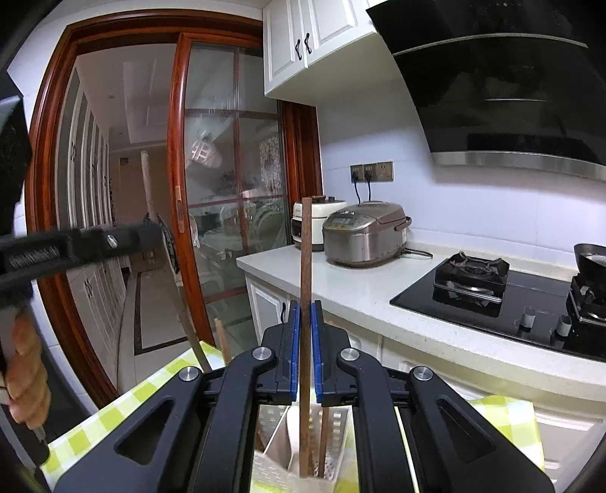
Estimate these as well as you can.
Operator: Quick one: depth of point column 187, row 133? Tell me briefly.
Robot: The distance from the camera to point column 187, row 133 is 0.957 meters.
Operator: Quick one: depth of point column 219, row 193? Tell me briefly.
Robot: The distance from the camera to point column 219, row 193 is 1.136 meters.
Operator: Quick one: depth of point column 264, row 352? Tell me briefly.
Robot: The distance from the camera to point column 264, row 352 is 0.079 meters.
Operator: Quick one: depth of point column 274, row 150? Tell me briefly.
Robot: The distance from the camera to point column 274, row 150 is 1.312 meters.
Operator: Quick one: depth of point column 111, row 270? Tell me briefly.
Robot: The distance from the camera to point column 111, row 270 is 2.016 meters.
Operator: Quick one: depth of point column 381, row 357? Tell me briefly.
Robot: The distance from the camera to point column 381, row 357 is 0.523 meters.
